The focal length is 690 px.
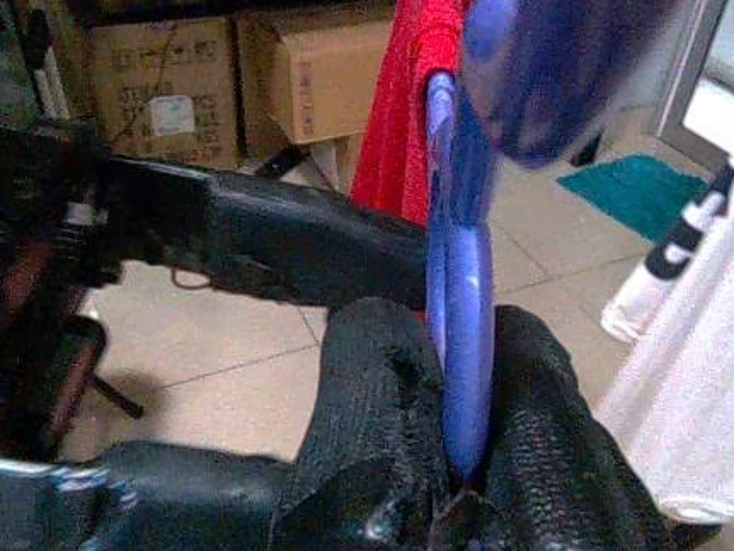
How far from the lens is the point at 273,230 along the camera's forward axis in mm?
145

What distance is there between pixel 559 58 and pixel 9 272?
9.7 centimetres

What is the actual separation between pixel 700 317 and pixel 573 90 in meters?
0.628

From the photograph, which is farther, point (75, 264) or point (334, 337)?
point (75, 264)

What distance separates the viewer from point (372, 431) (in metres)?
0.065

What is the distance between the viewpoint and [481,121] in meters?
0.066

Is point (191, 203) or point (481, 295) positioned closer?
point (481, 295)

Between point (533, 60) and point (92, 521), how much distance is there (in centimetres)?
8.7

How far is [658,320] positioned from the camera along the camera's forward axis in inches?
24.99

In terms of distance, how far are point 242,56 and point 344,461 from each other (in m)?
1.541

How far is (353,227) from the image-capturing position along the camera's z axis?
0.459 ft

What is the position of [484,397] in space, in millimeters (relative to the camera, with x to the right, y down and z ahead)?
(12, 12, 68)

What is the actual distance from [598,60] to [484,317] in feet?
0.087

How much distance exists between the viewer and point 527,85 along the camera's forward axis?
0.198 ft

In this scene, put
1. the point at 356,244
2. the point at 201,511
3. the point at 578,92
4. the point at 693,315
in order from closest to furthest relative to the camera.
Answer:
the point at 578,92 → the point at 201,511 → the point at 356,244 → the point at 693,315

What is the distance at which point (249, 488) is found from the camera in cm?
10.4

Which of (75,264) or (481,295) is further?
(75,264)

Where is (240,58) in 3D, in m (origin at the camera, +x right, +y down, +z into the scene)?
(-0.270, -0.469, 1.502)

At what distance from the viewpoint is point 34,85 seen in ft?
3.900

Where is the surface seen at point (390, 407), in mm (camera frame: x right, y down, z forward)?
(2, 13, 67)

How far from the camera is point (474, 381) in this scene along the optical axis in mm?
68

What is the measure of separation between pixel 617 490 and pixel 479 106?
1.50 inches

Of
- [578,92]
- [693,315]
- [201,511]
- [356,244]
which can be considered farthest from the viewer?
[693,315]
